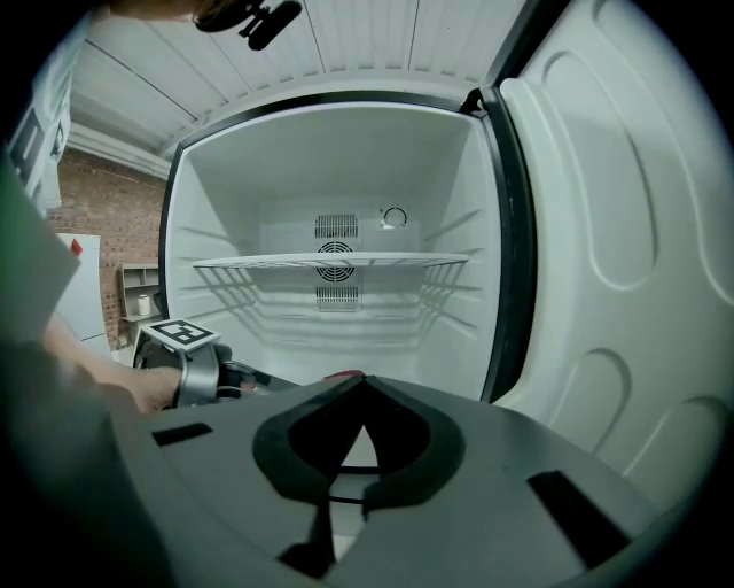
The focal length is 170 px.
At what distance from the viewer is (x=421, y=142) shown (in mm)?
172

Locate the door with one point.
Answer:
[619,229]

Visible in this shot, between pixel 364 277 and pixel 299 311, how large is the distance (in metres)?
0.16

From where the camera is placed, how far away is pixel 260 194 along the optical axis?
0.28m

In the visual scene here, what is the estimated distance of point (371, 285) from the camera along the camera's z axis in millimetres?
361

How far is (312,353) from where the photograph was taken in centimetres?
37.6

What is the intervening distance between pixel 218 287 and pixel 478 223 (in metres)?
0.38

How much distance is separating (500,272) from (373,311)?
0.26 m

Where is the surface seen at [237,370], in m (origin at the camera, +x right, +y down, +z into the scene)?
(-0.124, 0.077, 0.141)

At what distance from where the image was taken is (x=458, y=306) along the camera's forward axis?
20.7 centimetres

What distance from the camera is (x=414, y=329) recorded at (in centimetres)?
36.9

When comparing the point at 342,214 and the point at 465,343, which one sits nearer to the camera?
the point at 465,343

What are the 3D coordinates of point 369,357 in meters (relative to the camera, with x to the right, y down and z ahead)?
(0.014, 0.148, 0.379)

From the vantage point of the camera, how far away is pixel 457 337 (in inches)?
8.20

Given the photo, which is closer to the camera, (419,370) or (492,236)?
(492,236)

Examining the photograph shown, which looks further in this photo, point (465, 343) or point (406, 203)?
point (406, 203)

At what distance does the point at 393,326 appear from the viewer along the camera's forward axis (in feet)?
1.22

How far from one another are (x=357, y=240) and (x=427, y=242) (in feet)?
0.46
